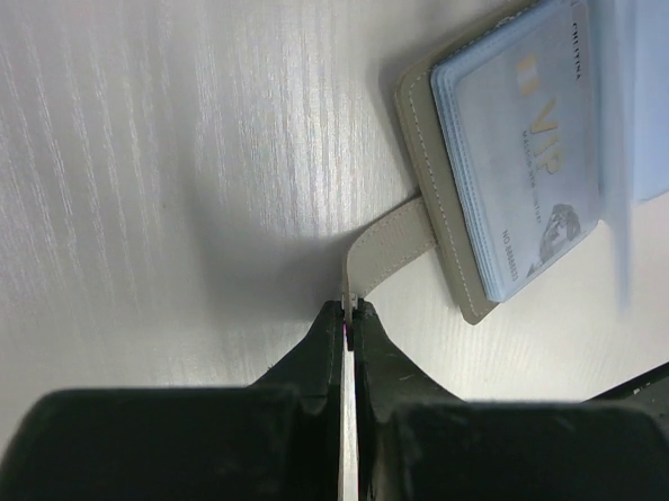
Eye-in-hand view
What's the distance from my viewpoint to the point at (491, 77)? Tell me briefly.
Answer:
The camera sees the point at (491, 77) at a depth of 12.9 cm.
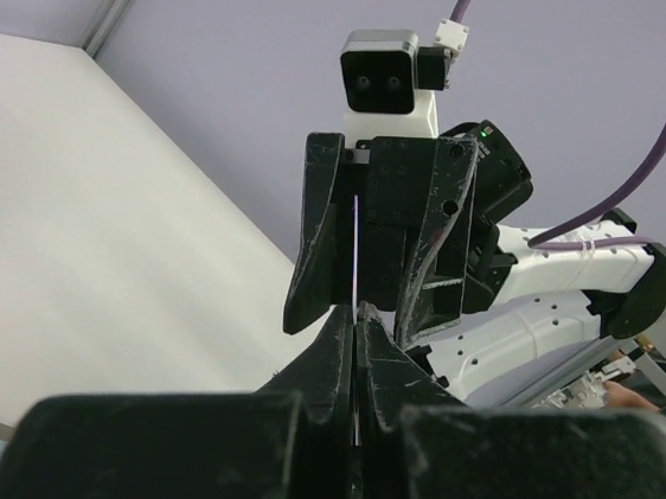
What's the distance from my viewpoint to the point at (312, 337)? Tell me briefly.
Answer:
The camera sees the point at (312, 337) at a depth of 70.6 cm.
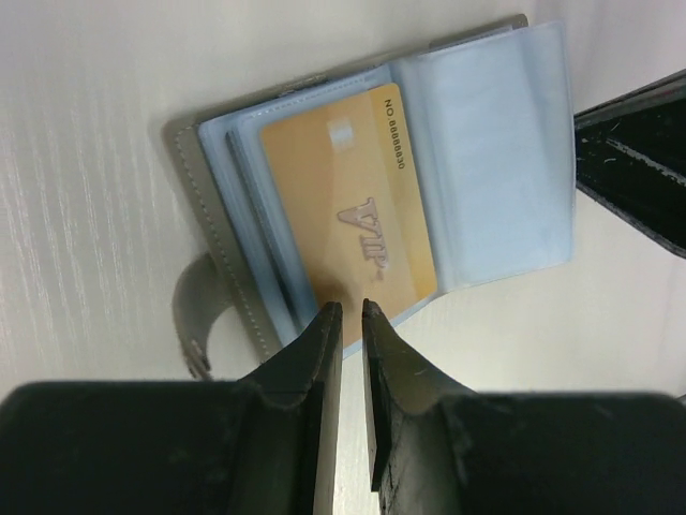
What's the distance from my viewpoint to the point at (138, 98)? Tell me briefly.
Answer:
The camera sees the point at (138, 98) at a depth of 11.9 cm.
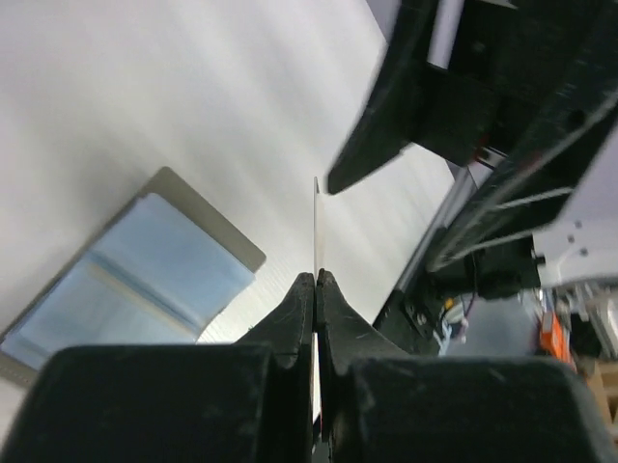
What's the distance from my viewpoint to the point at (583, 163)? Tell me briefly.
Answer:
The camera sees the point at (583, 163) at a depth of 17.1 cm.
